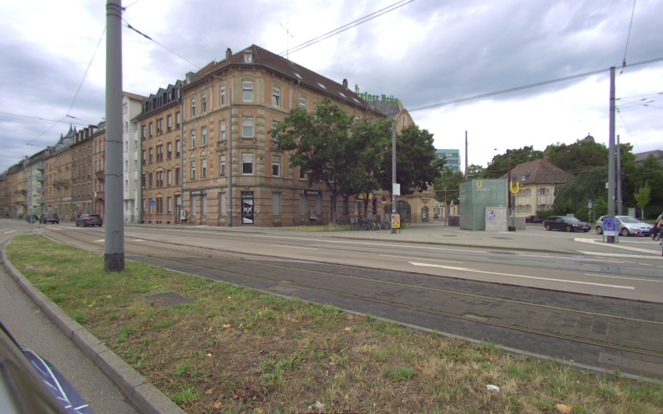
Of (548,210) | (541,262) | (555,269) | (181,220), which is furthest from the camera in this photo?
(548,210)

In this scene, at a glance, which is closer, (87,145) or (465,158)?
(465,158)

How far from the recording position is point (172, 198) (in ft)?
136

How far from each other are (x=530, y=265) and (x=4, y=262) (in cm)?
1503

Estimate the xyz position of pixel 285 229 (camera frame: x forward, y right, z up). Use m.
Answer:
(30.10, -3.54, -1.98)

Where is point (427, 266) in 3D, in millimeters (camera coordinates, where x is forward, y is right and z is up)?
(9707, 2849, -1650)

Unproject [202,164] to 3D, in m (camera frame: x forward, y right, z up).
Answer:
(37.68, -13.52, 4.38)

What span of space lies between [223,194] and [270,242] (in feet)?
58.8

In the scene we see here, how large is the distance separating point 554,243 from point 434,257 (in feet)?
29.9

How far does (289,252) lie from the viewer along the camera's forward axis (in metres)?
13.6

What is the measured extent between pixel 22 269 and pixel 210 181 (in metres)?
28.0

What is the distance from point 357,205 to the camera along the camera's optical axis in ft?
153

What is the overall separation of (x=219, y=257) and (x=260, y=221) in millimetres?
22033

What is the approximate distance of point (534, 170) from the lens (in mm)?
71615

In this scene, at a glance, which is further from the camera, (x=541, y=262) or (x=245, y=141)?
(x=245, y=141)

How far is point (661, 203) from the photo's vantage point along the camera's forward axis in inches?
2031

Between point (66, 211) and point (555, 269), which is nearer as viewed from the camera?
point (555, 269)

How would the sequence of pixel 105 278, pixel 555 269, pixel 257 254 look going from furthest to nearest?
pixel 257 254, pixel 555 269, pixel 105 278

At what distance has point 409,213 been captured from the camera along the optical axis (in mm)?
66239

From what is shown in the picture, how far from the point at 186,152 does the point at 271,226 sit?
46.7 feet

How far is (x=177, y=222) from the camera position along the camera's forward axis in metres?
41.5

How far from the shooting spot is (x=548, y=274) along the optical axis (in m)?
8.40

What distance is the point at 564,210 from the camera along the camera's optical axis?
2347 inches
